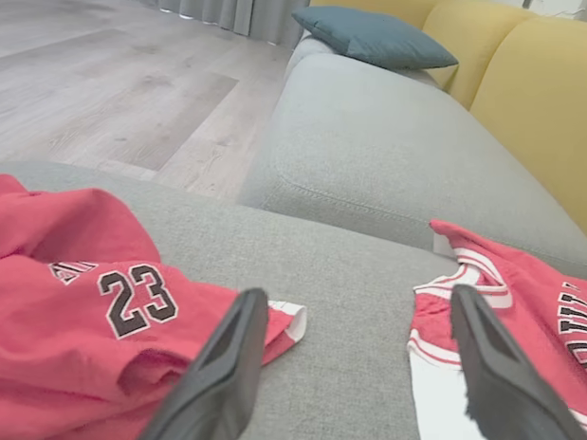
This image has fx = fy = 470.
For my depth test, please say which of the blue pillow seen at [376, 36] and point [176, 338] is the farther object.
the blue pillow seen at [376, 36]
What distance is point [536, 48] from the camera at?
~121 cm
What's the camera depth reading for point [35, 417]?
~17 cm
Given point [349, 200] and point [166, 87], return the one farther from the camera.
point [166, 87]
How far away from the viewer does point [206, 153] sit?
~148 cm
Say the depth of point [449, 260].
~44 cm
If you stretched a string from point [349, 200] straight to the blue pillow seen at [376, 36], how long would it be?
~120 cm
Tell me the distance between point [206, 153] and point [449, 260].
~114 cm
